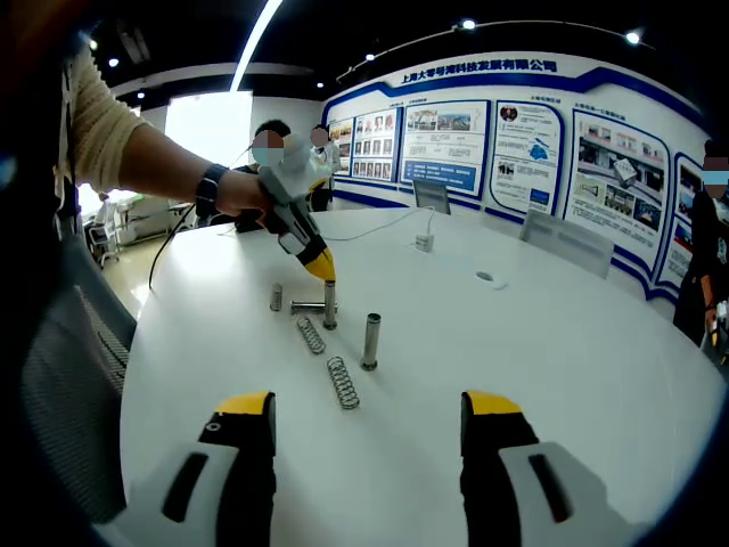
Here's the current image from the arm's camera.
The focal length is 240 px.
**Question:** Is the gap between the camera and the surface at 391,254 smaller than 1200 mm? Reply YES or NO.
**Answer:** YES

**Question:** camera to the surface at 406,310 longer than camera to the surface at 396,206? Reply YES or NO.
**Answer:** NO

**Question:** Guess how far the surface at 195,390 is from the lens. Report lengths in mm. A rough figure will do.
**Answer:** approx. 159 mm

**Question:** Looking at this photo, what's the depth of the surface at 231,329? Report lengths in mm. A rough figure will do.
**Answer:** approx. 245 mm

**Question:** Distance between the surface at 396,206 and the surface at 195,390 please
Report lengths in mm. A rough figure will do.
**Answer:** approx. 3120 mm

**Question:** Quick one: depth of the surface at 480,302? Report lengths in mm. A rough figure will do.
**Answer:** approx. 352 mm

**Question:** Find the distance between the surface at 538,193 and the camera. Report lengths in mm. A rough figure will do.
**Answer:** approx. 1551 mm

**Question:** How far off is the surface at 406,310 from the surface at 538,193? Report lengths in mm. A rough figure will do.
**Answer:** approx. 2007 mm

